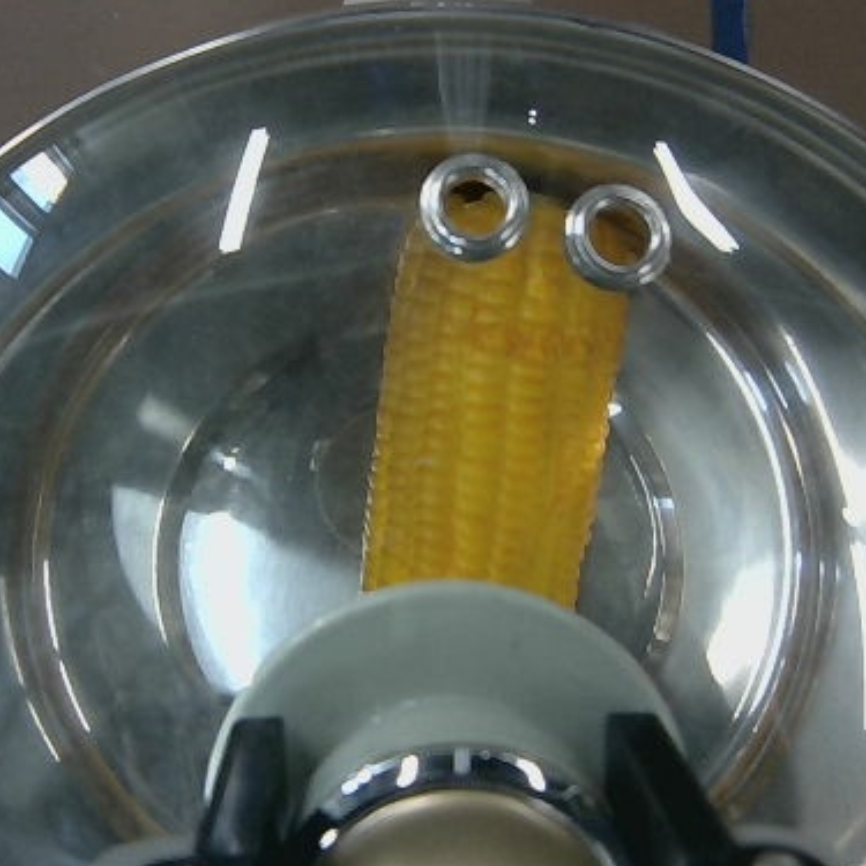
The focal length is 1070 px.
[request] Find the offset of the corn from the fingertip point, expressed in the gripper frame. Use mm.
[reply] right 16 mm; up 59 mm; forward 62 mm
